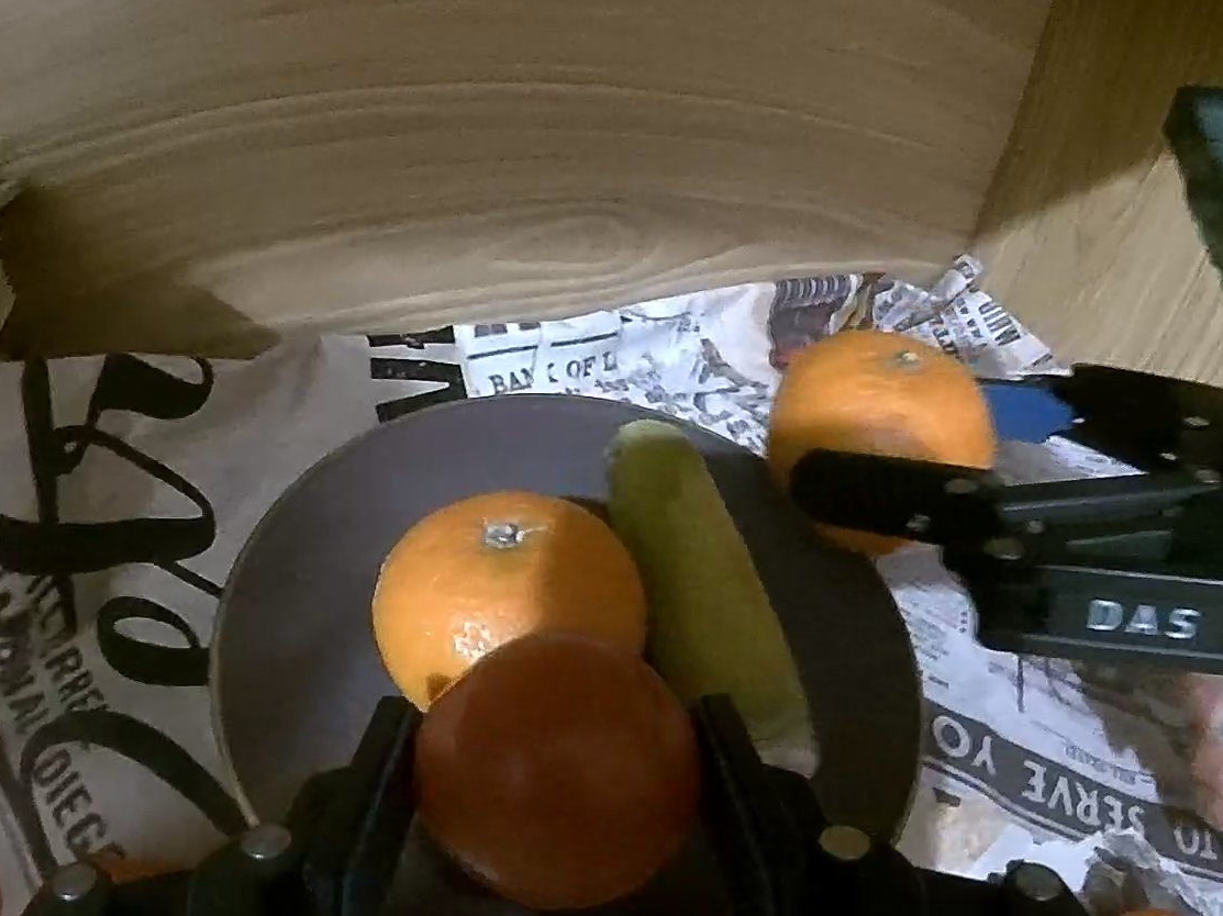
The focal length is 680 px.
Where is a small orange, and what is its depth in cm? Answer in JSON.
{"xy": [500, 568], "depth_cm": 14.0}
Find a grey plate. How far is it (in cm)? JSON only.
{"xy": [298, 677], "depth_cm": 15.9}
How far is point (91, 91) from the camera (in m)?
0.136
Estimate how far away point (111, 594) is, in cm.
17.5
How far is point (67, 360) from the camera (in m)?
0.127
